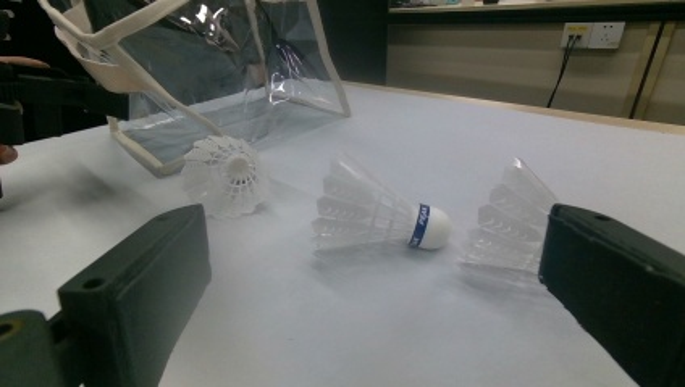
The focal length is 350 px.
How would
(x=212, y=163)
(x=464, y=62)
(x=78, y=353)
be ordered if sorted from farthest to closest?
(x=464, y=62), (x=212, y=163), (x=78, y=353)

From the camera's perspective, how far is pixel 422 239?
0.206m

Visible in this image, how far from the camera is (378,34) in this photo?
4.615 ft

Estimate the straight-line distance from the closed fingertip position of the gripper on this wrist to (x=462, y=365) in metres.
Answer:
0.085

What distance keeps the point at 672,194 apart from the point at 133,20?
1.314 feet

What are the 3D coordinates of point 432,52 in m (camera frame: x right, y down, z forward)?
(0.405, -0.631, 1.570)

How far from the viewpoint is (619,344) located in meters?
0.062

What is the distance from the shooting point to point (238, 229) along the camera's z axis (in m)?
0.251

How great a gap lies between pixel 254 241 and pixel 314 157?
13.9cm

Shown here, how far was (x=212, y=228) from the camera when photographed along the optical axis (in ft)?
0.843

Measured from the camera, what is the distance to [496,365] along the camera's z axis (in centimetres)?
14.5

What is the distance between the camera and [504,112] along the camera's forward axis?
43.1cm

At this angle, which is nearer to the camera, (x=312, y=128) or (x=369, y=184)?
(x=369, y=184)

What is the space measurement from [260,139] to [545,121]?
0.325 m

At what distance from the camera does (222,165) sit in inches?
9.88

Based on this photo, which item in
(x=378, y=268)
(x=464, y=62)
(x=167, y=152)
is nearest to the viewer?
(x=378, y=268)

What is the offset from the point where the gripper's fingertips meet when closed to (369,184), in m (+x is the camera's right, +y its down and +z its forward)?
(0.007, -0.011, 0.095)

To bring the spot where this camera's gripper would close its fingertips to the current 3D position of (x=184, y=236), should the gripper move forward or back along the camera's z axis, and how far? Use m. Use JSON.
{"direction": "back", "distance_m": 0.031}

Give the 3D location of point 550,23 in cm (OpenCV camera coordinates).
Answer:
(74.9, -61.2, 125.3)

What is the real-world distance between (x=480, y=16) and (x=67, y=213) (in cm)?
152.0

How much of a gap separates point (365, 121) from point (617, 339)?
39.5 centimetres

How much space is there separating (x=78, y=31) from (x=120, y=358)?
0.288 metres

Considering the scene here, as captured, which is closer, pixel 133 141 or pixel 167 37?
pixel 167 37

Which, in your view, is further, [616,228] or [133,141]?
[133,141]

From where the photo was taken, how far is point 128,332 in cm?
6.0

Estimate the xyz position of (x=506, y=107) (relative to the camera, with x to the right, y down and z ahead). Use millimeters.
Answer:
(246, -128, 522)

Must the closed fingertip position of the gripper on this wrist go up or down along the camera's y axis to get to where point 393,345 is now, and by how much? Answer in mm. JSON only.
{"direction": "down", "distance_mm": 63}
